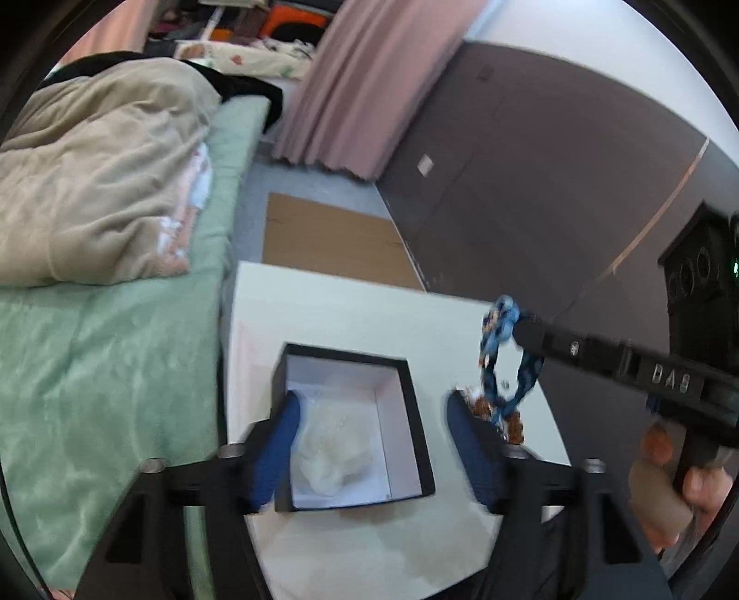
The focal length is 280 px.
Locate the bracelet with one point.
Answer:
(497, 333)

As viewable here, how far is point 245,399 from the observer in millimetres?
212

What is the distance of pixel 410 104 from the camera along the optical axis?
4.114 ft

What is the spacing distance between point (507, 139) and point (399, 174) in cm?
77.1

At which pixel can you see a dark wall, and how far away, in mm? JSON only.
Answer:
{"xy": [531, 185], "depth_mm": 770}

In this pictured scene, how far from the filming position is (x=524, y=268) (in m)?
0.805

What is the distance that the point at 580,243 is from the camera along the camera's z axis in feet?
2.055

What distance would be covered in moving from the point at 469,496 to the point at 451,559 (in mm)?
72

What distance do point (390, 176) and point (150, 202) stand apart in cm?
159.3

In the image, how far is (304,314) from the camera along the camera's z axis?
0.974ft

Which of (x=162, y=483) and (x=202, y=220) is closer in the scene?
(x=162, y=483)

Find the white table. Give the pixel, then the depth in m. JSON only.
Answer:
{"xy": [351, 305], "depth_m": 0.336}

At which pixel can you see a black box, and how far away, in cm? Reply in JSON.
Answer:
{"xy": [414, 419], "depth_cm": 21.5}

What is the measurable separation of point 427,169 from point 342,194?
0.501 m

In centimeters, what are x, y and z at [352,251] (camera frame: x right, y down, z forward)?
(-8.4, -29.6, 118.9)

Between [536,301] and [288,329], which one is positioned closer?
[288,329]

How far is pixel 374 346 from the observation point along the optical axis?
314 millimetres

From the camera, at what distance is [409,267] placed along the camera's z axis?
1.307m

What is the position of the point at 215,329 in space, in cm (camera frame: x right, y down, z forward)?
(-15.2, 0.8, 24.7)

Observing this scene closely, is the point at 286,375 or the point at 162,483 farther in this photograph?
the point at 286,375

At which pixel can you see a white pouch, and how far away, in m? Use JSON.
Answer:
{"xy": [330, 455], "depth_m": 0.214}

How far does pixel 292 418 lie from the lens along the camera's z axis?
10.1cm
